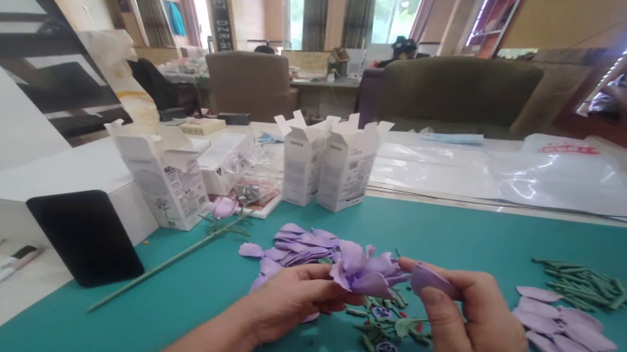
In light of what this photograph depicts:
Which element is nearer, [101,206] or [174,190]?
[101,206]

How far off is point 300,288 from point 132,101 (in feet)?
3.266

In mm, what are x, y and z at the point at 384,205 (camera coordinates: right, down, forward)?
(155, 87, 603)

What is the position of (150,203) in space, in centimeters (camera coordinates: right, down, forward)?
(-27.8, 6.1, 44.9)

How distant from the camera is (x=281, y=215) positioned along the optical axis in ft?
1.787

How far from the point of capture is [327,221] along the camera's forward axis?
55.3cm

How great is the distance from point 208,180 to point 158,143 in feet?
0.410

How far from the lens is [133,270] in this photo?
0.348 m

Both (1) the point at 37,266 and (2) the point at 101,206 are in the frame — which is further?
(1) the point at 37,266

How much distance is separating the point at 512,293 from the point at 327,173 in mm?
376

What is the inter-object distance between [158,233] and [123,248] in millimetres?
119

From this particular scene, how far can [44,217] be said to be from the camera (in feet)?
1.004

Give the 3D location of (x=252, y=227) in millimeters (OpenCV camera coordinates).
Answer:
(-113, 125, 489)

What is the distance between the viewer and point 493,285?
0.599 ft

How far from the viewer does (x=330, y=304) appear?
0.894ft

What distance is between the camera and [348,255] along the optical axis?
0.274 metres

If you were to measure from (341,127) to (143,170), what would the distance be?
330 mm

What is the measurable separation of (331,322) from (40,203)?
1.303 ft

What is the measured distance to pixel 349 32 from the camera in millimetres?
5959

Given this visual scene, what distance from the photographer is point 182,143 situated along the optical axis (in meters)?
0.455
